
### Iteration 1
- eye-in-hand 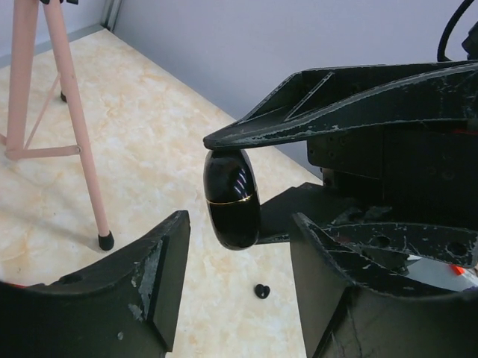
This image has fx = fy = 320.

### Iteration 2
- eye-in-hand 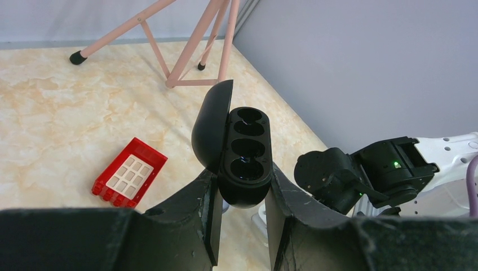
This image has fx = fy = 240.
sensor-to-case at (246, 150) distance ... 118 mm
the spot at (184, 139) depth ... 500 mm
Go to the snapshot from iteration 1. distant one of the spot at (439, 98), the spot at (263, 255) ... The spot at (263, 255)
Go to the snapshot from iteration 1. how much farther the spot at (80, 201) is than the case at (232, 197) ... 333 mm
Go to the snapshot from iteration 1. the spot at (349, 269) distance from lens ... 83 mm
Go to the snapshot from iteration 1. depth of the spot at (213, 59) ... 802 mm
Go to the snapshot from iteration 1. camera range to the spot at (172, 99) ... 732 mm
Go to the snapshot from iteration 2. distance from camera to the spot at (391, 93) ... 763 mm
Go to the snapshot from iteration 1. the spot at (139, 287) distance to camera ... 76 mm
